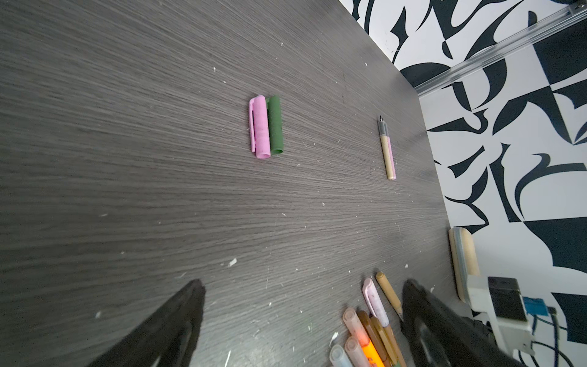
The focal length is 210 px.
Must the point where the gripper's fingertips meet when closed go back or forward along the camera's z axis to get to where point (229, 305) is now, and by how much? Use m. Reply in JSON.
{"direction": "forward", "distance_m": 0.054}

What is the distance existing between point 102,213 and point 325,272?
19.1cm

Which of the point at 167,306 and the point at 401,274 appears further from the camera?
the point at 401,274

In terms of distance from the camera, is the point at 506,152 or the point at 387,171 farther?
the point at 506,152

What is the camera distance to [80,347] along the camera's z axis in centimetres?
9.9

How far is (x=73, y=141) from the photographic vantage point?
0.113m

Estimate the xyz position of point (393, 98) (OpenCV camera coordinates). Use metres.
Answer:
(0.237, -0.185, 0.530)

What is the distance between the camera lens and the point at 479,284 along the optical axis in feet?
0.785

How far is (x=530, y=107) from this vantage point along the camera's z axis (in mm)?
580

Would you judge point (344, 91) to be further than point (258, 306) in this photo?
Yes

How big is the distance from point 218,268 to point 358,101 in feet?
1.121

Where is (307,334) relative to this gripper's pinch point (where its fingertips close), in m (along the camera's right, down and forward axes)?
(0.006, 0.085, 0.094)

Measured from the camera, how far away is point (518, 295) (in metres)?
0.215

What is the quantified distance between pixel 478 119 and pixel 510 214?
0.288m

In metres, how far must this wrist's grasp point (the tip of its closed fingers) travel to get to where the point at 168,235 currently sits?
0.094

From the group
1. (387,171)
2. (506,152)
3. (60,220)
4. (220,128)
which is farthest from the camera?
(506,152)

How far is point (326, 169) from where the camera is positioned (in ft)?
0.871

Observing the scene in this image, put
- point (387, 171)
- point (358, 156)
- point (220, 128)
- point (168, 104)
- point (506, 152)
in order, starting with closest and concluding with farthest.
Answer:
point (168, 104)
point (220, 128)
point (358, 156)
point (387, 171)
point (506, 152)

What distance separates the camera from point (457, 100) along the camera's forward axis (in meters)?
0.710

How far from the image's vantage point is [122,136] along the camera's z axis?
12.8 cm

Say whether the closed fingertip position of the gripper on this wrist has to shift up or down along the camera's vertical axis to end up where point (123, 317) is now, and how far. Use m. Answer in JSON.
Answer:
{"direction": "down", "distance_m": 0.021}

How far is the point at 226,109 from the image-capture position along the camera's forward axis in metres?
0.183

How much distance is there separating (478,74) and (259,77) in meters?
0.805

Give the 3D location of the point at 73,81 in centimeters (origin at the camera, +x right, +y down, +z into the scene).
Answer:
(-13.2, -5.1, 11.9)

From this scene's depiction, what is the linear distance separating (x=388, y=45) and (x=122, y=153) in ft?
2.242

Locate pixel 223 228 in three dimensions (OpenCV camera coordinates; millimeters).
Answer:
(-60, 38, 158)

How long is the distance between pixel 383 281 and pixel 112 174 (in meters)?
0.307
